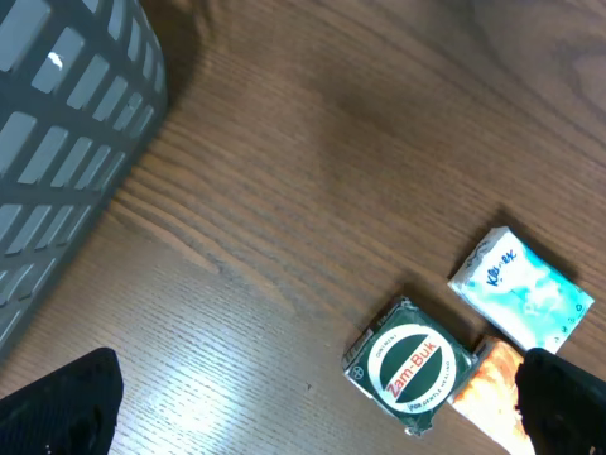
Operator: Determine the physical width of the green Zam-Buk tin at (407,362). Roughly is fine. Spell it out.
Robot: Seven centimetres.
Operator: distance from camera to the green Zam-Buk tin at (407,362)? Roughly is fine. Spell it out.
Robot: Twenty-six centimetres.
